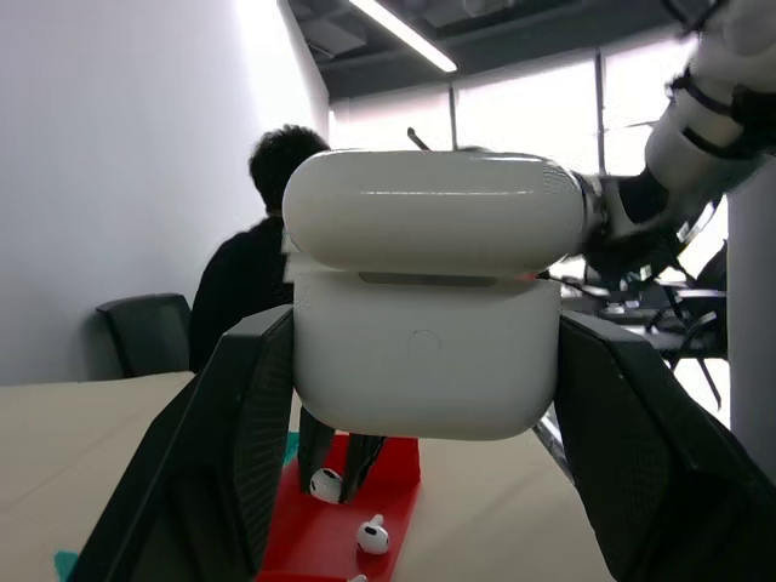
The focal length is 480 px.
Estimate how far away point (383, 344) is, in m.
0.086
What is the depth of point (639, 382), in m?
0.066
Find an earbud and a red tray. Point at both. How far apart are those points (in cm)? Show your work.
Earbud: at (372, 540), depth ≈ 26.2 cm
Red tray: at (292, 560), depth ≈ 26.7 cm
Difference across the image ≈ 4.7 cm
Depth difference = 26.7 - 26.2 = 0.5 cm
Distance = √(difference across the image² + depth difference²) = √(4.7² + 0.5²) = 4.7 cm
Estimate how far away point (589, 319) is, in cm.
9.4
